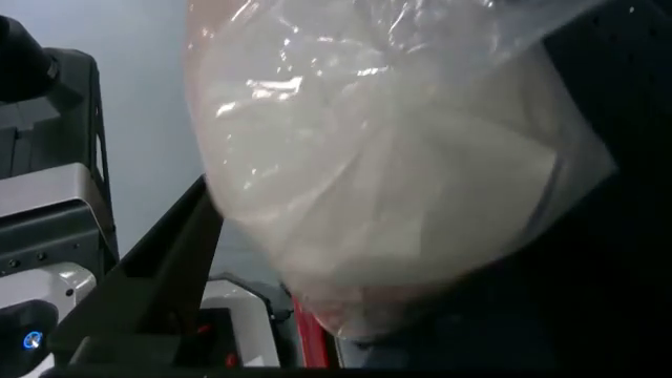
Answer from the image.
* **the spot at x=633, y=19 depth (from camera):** 28.3 centimetres
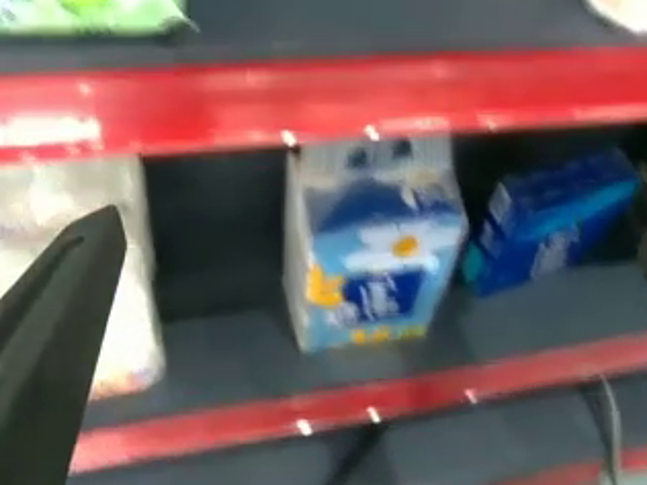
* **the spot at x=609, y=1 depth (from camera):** 36.9 centimetres
